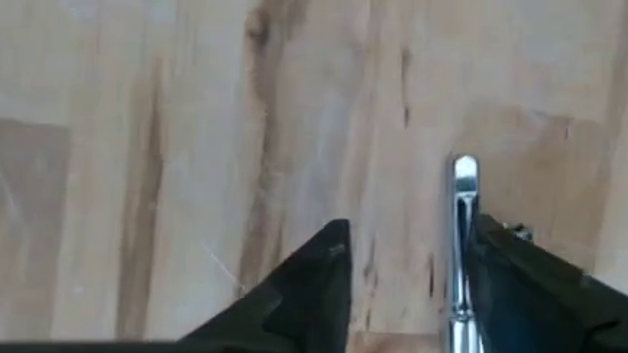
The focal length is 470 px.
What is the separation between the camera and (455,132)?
15.8 cm

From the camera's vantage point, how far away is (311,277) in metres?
0.077

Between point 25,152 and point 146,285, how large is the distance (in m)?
0.051

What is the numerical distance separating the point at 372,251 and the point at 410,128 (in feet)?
0.142

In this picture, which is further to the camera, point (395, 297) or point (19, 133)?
point (395, 297)

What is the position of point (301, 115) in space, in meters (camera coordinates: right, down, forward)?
(-0.004, -0.020, 0.150)

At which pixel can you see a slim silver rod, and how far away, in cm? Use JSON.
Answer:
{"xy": [455, 265], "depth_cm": 16.0}

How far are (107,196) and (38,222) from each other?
0.020 m

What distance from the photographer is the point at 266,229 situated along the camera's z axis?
153 mm

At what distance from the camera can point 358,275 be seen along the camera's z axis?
158mm

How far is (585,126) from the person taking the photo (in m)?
0.164

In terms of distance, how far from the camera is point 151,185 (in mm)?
147

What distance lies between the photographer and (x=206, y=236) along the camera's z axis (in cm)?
15.0

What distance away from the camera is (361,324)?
0.526 feet

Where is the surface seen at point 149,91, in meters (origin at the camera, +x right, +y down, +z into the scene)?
(-0.048, -0.025, 0.144)

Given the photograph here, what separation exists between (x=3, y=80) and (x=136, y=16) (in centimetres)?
4.0
